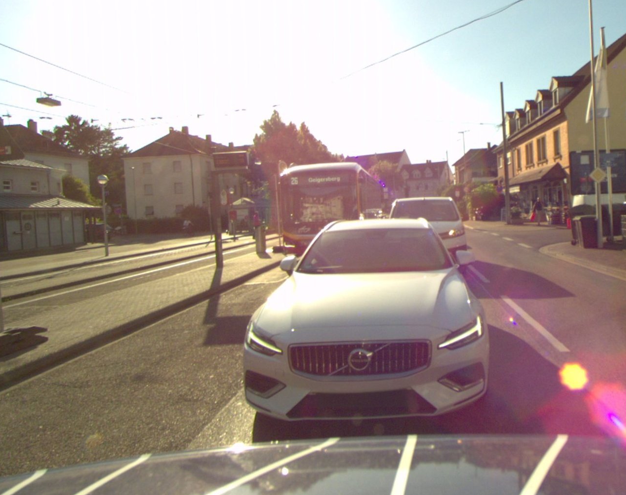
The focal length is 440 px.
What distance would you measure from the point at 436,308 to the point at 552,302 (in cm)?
467

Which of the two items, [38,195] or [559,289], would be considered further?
[38,195]

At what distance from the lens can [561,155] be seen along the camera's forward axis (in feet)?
87.3

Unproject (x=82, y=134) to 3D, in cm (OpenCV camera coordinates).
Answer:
(-3936, -2075, 9012)

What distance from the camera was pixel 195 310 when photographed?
29.9 ft

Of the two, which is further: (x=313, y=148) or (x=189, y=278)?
(x=313, y=148)

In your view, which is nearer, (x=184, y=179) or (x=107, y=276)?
(x=107, y=276)

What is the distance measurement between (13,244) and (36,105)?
20124 millimetres

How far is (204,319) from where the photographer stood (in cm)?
822

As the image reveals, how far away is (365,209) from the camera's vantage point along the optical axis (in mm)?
16051

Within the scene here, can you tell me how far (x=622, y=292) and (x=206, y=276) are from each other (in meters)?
10.0

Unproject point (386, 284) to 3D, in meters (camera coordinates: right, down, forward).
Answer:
(0.73, 0.35, 4.14)

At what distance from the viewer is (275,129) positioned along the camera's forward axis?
58949 millimetres

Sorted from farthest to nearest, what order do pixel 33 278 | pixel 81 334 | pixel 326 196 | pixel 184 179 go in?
pixel 184 179 > pixel 33 278 > pixel 326 196 > pixel 81 334

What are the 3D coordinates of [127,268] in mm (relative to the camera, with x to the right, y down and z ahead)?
(-6064, 630, 17439)

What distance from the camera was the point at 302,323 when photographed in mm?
3428

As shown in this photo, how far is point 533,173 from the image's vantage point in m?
31.5

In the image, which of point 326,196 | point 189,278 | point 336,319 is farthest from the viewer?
point 326,196

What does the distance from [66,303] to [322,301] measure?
29.8ft

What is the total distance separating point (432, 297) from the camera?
3.67 m

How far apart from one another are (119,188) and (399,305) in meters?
76.9

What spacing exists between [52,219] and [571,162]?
33.7m

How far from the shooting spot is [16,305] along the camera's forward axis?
1157cm
